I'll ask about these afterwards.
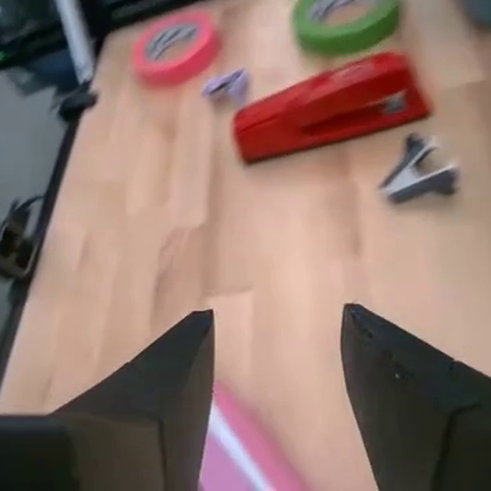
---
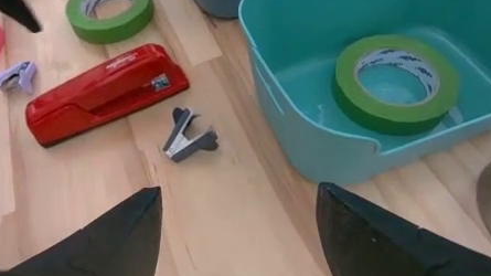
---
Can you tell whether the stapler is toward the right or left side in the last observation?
Left

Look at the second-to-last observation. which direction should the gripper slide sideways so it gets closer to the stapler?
Right

